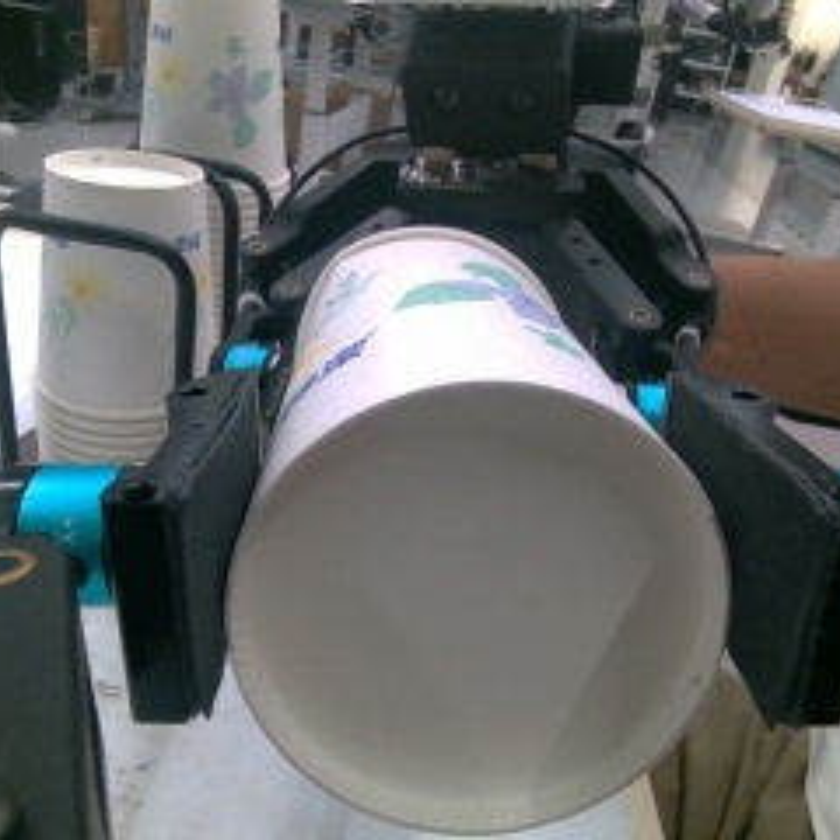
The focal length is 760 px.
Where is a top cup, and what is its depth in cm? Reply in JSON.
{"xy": [215, 64], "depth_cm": 31.2}
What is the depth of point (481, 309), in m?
0.099
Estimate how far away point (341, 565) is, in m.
0.080
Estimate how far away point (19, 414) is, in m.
0.362
